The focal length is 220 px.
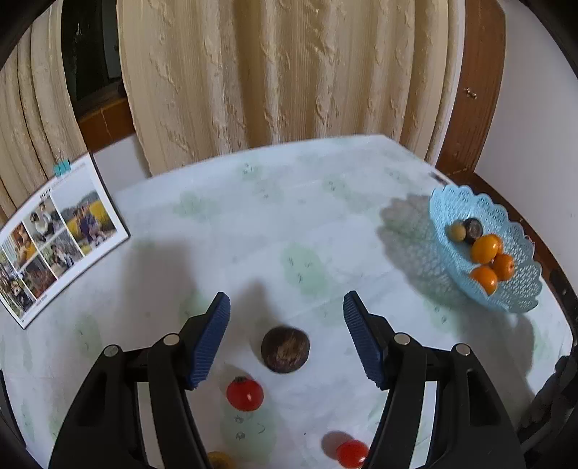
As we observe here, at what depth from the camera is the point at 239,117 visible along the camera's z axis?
0.581 meters

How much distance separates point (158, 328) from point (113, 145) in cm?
58.4

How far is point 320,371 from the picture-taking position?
0.537 feet

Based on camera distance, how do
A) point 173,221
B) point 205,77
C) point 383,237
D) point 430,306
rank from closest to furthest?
1. point 430,306
2. point 383,237
3. point 173,221
4. point 205,77

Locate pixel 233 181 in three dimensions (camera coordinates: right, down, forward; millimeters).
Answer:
(-87, -92, 348)

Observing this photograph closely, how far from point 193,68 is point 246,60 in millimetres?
161

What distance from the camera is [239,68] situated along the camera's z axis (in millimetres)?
468

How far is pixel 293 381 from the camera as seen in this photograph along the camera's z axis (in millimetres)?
159

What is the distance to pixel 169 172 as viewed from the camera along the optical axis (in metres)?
0.332

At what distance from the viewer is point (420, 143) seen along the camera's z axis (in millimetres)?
787

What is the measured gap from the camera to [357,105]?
2.174ft

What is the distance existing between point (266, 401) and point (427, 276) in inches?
8.63

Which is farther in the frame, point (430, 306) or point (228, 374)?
point (430, 306)

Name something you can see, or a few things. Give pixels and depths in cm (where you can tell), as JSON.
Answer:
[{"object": "propped-up photo collage sheet", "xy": [53, 235]}, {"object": "shiny red cherry tomato", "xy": [244, 394], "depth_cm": 13.3}]

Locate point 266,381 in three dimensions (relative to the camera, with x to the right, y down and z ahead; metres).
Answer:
(-0.017, 0.121, 0.159)

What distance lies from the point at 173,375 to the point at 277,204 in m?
0.271

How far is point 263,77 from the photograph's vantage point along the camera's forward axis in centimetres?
42.9

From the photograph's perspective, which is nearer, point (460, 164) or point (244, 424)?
point (244, 424)
